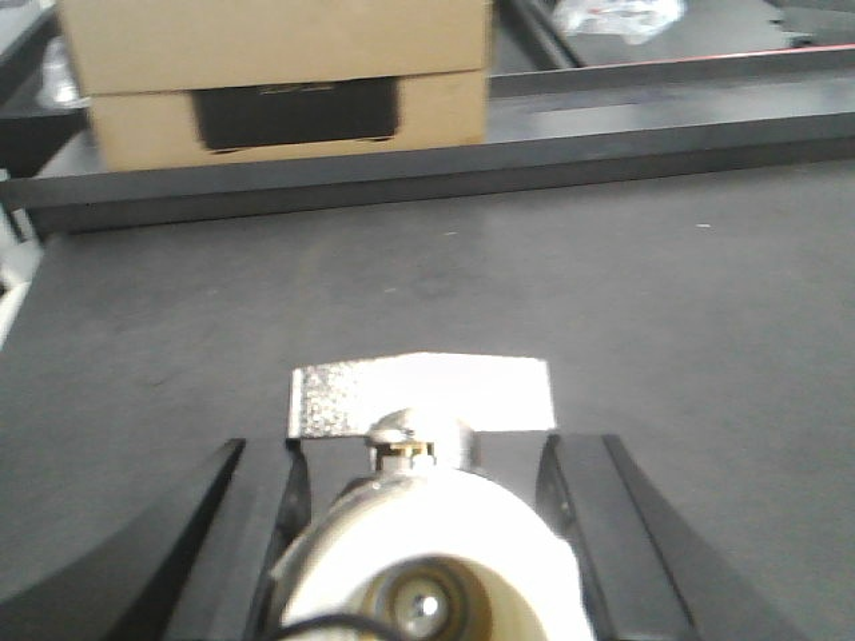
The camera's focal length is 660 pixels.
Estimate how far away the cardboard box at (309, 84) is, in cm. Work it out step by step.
True size ≈ 44.9 cm
Edges: (82, 84), (485, 84)
Size in pixels = 485 - 82 = 403 px
Depth = focal length · true size / size in pixels = 660 · 44.9 / 403 = 73.5 cm
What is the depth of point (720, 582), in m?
0.081
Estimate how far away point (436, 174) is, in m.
0.860
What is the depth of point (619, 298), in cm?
74.3
